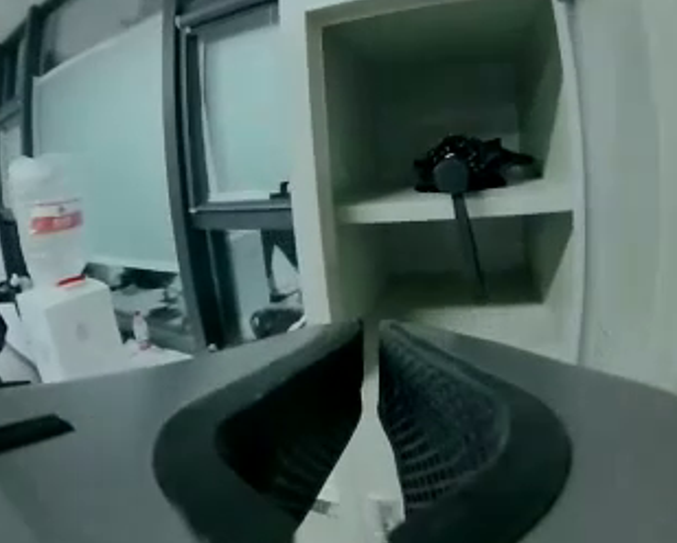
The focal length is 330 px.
I'd like to know which is nearer the camera: the surface at (627, 31) or the umbrella located at (476, 158). Reply in plain English. Closer: the surface at (627, 31)
Pick the nearer of the surface at (415, 68) and the surface at (356, 60). Reply in plain English. The surface at (356, 60) is nearer the lens.
distance from the surface at (356, 60) to the umbrella located at (476, 158) in cm? Reply in plain English. ~27.5 cm
If I'm looking through this camera, how far away is the surface at (222, 206) in cm? Reply in plain English. 127.3 cm.
From where this photo was taken, how far away is the surface at (483, 230) in cm? Reply in plain English. 66.9 cm.
When you look at this photo, can you tell me which of the two, the surface at (533, 22) or the surface at (597, 349), is positioned farther away from the camera that took it? Reply in plain English. The surface at (533, 22), I'd say.
I'm wondering how far the surface at (483, 230) is from the surface at (533, 22). Answer in cm. Reply in plain English. Looks like 43.5 cm.
